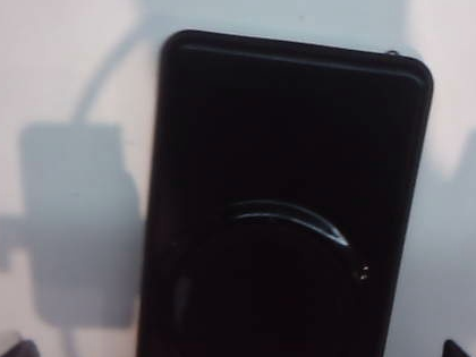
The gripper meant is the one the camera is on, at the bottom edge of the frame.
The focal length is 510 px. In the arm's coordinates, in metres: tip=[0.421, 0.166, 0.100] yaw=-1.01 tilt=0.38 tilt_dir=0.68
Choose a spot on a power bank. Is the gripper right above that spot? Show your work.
Power bank: pixel (279, 243)
Going straight down, the gripper lands at: (261, 264)
Error right in the image ≈ 0.005 m
Error up in the image ≈ 0.006 m
Image right, in the arm's axes = (cos(yaw), sin(yaw)) = (cos(-1.01), sin(-1.01)) = (0.532, -0.847)
Image up, in the arm's axes = (-sin(yaw), cos(yaw)) = (0.847, 0.532)
Move = error right × image right + error up × image up = 0.005 × (0.532, -0.847) + 0.006 × (0.847, 0.532) = (0.008, -0.001) m
Target = tip + move = (0.421, 0.166) + (0.008, -0.001) = (0.429, 0.165) m
Distance to move = √(0.008² + (-0.001)²) = 0.008 m
Lined up (within 0.02 m)? 0.008 < 0.02, so yes
